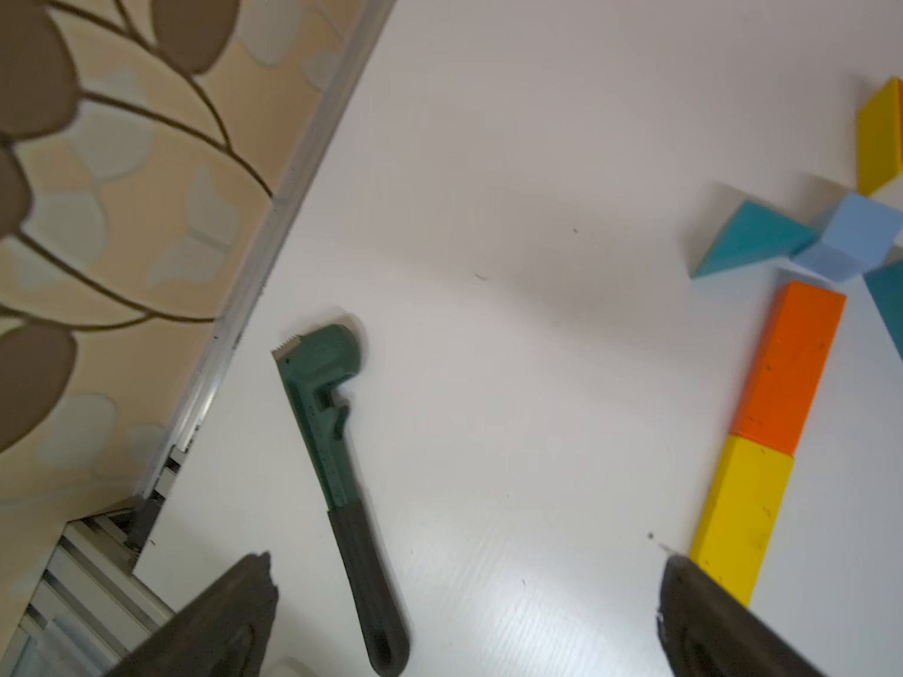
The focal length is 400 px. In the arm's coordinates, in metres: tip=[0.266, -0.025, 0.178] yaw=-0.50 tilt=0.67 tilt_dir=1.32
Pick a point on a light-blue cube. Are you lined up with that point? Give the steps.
Light-blue cube: at (858, 227)
Where the gripper would land if lowered vertically: (516, 483)
Gap right in the picture ≈ 0.185 m
Gap up in the picture ≈ 0.130 m
Picture right, in the arm's axes = (cos(yaw), sin(yaw)) = (cos(-0.50), sin(-0.50)) = (0.878, -0.479)
Picture up, in the arm's axes = (-sin(yaw), cos(yaw)) = (0.479, 0.878)
Move = gap right × picture right + gap up × picture up = 0.185 × (0.878, -0.479) + 0.130 × (0.479, 0.878) = (0.225, 0.026) m
New position = tip + move = (0.266, -0.025) + (0.225, 0.026) = (0.491, 0.001) m
Distance to move = √(0.225² + 0.026²) = 0.226 m
Lined up (within 0.02 m)? 0.226 ≥ 0.02, so no
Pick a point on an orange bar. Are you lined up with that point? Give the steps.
Orange bar: at (807, 311)
Where the gripper would land if lowered vertically: (516, 483)
Gap right in the picture ≈ 0.167 m
Gap up in the picture ≈ 0.093 m
Picture right, in the arm's axes = (cos(yaw), sin(yaw)) = (cos(-0.50), sin(-0.50)) = (0.878, -0.479)
Picture up, in the arm's axes = (-sin(yaw), cos(yaw)) = (0.479, 0.878)
Move = gap right × picture right + gap up × picture up = 0.167 × (0.878, -0.479) + 0.093 × (0.479, 0.878) = (0.191, 0.002) m
New position = tip + move = (0.266, -0.025) + (0.191, 0.002) = (0.457, -0.023) m
Distance to move = √(0.191² + 0.002²) = 0.191 m
Lined up (within 0.02 m)? 0.191 ≥ 0.02, so no
